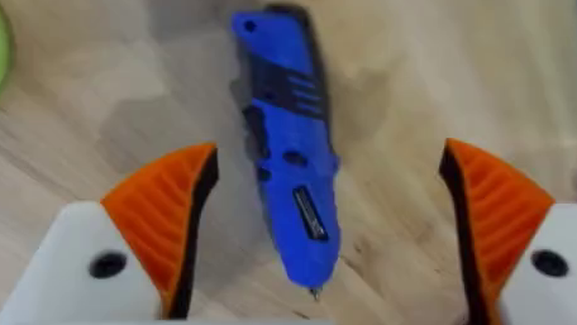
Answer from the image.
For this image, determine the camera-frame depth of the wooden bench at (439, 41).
Close to 13.0 in.

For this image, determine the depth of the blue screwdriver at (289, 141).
Close to 11.1 in.

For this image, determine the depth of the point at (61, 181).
Close to 11.3 in.

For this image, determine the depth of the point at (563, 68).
Close to 15.2 in.

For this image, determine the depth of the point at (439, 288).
Close to 17.9 in.

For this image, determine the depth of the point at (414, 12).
Close to 12.3 in.

